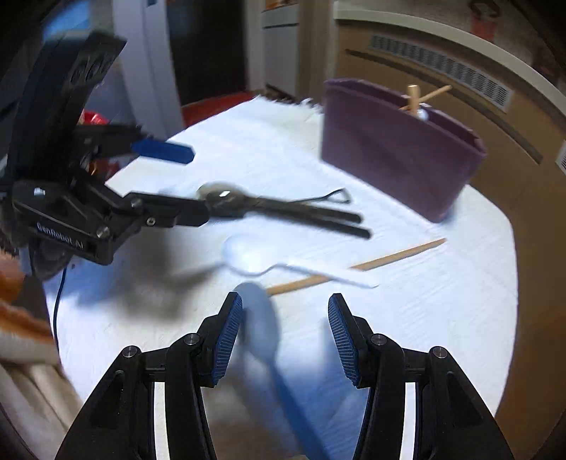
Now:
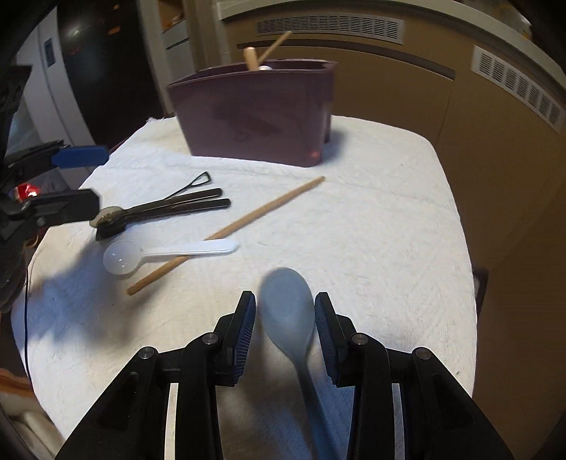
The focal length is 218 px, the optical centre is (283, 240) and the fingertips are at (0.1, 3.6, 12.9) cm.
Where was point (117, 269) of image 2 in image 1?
[242, 264]
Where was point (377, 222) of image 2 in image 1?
[472, 293]
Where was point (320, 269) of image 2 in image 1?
[434, 322]
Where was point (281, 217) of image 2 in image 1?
[412, 267]
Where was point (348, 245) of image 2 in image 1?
[453, 308]
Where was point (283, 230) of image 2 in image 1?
[413, 280]
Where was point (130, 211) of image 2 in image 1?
[261, 202]
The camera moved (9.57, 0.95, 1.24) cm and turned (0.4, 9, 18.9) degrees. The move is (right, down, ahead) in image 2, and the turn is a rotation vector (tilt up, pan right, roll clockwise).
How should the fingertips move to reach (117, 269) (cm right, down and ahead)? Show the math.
In image 1: (242, 264)
Lens distortion: too large to triangulate
Depth by eye ~ 15.3 cm
Right of the camera ~ -14.9 cm
Down from the camera ~ 2.6 cm
Offset = (right, down, depth) - fingertips = (-14.9, 2.6, 15.3) - (0.1, 3.6, 12.9) = (-15.0, -1.0, 2.4) cm
Between the fingers? no
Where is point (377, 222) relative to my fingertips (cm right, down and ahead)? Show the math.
In image 1: (472, 293)
Lens distortion: too large to triangulate
Depth by eye ~ 17.2 cm
Right of the camera ~ 7.9 cm
Down from the camera ~ -1.5 cm
Offset = (right, down, depth) - fingertips = (7.9, -1.5, 17.2) - (0.1, 3.6, 12.9) = (7.8, -5.1, 4.3) cm
Between the fingers? no
